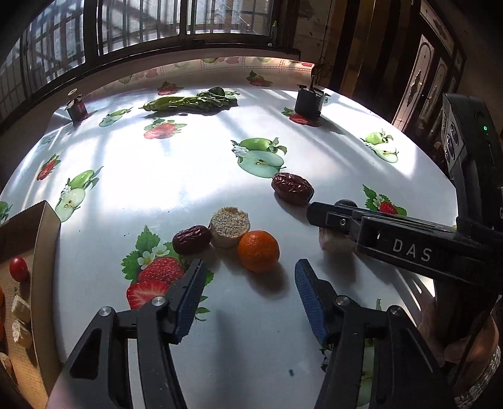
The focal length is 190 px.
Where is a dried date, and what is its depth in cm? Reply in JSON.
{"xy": [294, 189], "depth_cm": 18.2}
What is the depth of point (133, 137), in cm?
26.1
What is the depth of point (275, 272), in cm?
15.0
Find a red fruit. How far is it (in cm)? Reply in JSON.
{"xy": [140, 293], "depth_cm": 12.6}
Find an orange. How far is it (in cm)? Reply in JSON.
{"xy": [257, 247], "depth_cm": 13.5}
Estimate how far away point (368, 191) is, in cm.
22.5
